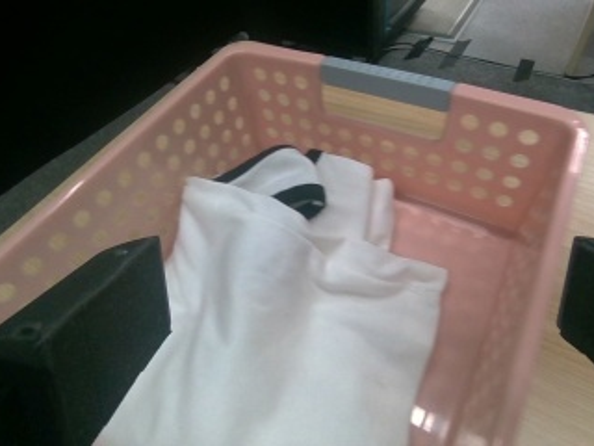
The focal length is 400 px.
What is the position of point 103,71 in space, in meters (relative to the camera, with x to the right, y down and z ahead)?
(-0.586, -0.460, 1.267)

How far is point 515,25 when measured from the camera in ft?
5.07

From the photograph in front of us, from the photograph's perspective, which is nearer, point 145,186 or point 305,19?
point 145,186

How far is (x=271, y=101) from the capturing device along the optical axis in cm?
27.4

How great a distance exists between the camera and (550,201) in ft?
0.53

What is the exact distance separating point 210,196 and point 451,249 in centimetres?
14.4

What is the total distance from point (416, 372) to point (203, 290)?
11.8cm

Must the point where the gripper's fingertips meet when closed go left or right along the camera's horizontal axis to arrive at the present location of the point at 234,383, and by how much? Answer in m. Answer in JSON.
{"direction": "left", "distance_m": 0.044}

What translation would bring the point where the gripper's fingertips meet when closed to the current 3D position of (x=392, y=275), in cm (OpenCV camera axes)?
(3.7, 2.3, 11.3)

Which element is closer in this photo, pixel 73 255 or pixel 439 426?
pixel 439 426

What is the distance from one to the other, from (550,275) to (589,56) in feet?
5.17

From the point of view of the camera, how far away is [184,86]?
0.24 m

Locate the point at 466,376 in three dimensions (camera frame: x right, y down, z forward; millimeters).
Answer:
(84, 76, 193)

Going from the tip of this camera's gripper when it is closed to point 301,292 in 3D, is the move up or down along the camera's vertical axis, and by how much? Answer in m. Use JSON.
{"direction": "down", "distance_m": 0.030}

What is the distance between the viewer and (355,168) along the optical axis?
0.789 ft

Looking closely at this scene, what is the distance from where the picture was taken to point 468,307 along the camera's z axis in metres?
0.21

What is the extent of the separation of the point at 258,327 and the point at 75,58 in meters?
1.28

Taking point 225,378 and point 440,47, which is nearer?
point 225,378

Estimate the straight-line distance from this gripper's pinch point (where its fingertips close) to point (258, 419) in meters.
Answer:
0.10

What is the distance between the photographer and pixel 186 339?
0.20 meters

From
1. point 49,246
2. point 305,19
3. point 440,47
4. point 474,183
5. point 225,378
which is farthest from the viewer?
point 440,47

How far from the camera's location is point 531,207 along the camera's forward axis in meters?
0.21

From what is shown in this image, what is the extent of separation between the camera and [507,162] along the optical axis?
209mm

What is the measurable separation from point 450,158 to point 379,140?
0.146 feet

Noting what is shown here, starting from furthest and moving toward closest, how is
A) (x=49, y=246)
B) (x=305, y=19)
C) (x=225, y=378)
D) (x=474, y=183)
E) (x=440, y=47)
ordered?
(x=440, y=47) → (x=305, y=19) → (x=474, y=183) → (x=49, y=246) → (x=225, y=378)

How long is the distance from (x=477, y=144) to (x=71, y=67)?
129.7 cm

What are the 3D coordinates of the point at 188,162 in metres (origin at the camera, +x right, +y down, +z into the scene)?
(-0.067, -0.037, 0.256)
